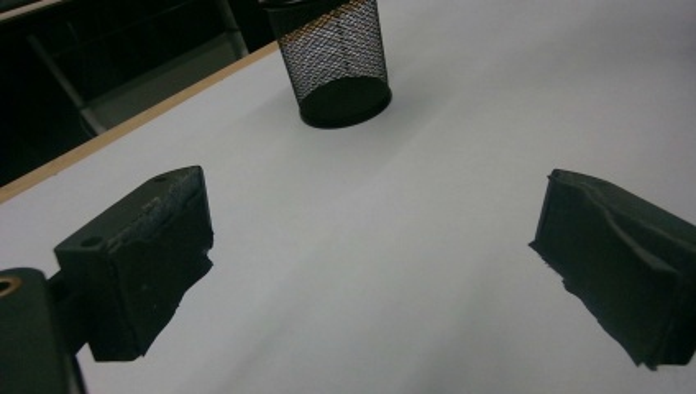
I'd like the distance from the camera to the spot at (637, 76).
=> 26.4 centimeters
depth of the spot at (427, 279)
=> 17.0 centimeters
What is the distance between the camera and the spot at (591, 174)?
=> 20.0 centimeters
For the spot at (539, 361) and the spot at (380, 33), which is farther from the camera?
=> the spot at (380, 33)
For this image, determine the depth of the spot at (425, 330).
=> 15.1 centimeters
